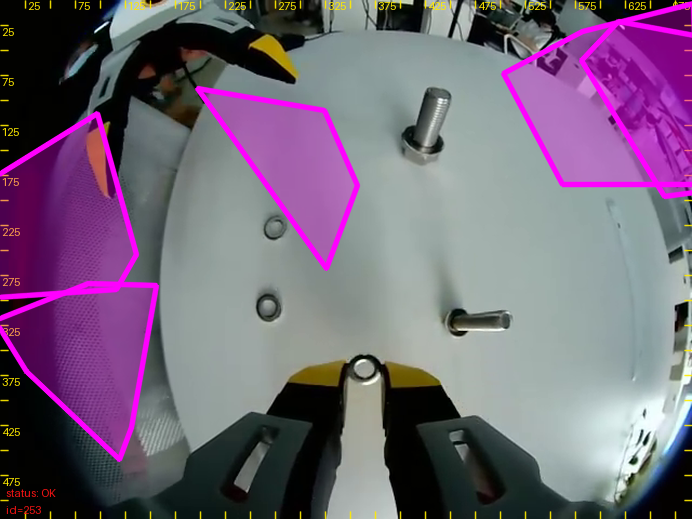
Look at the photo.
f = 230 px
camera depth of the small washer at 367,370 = 11 cm
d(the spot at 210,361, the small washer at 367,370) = 12 cm
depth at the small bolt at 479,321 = 10 cm
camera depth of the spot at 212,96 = 22 cm
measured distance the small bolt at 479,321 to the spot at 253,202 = 18 cm
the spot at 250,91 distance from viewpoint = 21 cm
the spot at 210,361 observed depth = 13 cm
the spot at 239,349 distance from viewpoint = 14 cm
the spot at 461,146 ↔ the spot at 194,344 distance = 29 cm
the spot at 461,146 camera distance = 18 cm
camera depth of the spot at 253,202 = 17 cm
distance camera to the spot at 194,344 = 14 cm
